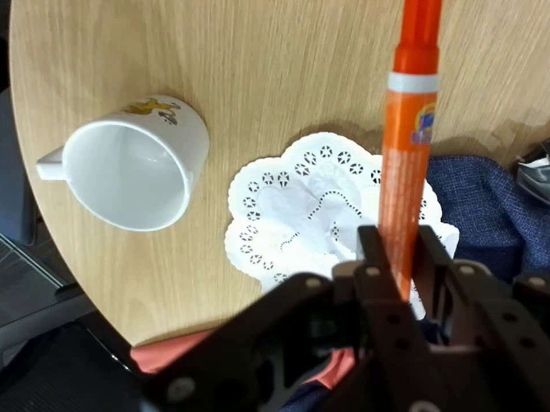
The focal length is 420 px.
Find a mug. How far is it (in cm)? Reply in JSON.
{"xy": [134, 165], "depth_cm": 38.5}
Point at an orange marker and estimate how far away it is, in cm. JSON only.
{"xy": [410, 134], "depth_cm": 14.7}
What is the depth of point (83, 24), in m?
0.341
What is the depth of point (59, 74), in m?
0.364
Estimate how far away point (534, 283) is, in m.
0.120
